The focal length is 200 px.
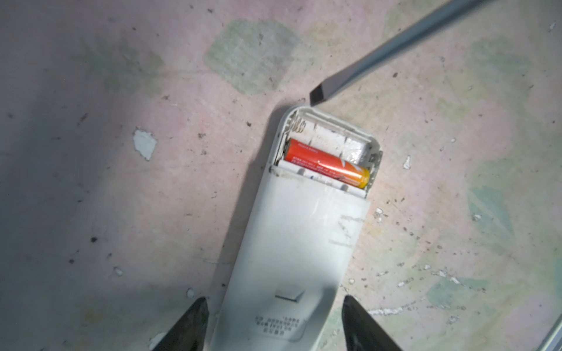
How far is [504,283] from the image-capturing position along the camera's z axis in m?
0.138

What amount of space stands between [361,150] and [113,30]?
0.409ft

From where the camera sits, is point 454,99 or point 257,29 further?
point 454,99

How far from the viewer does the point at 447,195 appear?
4.73 inches

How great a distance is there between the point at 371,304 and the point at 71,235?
0.167 meters

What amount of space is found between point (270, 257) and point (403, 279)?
0.093 metres

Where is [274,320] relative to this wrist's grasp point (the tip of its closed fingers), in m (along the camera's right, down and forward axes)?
(0.002, 0.007, 0.001)

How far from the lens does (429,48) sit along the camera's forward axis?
10.5 centimetres

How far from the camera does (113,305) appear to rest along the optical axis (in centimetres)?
10.0

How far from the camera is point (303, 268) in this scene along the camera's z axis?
0.094m

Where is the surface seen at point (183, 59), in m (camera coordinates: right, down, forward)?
(-0.041, -0.056, 0.089)

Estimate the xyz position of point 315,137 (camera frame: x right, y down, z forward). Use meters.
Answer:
(0.022, -0.026, 0.102)

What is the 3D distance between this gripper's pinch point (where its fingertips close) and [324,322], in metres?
0.029

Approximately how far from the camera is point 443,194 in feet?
0.392

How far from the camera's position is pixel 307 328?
0.098 metres

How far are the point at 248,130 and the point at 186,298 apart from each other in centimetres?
8.8

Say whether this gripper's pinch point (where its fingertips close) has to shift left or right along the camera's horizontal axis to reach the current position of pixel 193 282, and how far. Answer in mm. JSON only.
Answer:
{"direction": "left", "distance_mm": 42}

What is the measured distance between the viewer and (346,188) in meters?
0.093

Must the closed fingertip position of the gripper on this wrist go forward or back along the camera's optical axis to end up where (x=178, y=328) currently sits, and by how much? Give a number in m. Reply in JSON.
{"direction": "back", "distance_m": 0.020}

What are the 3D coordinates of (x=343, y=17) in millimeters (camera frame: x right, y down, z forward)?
(34, -80, 96)

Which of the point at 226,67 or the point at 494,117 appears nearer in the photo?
the point at 226,67

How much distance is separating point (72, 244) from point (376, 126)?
0.162 metres

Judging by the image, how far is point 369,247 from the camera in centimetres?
11.7

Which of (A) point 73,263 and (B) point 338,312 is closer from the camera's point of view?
(A) point 73,263

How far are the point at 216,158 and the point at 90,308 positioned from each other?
9.4 centimetres
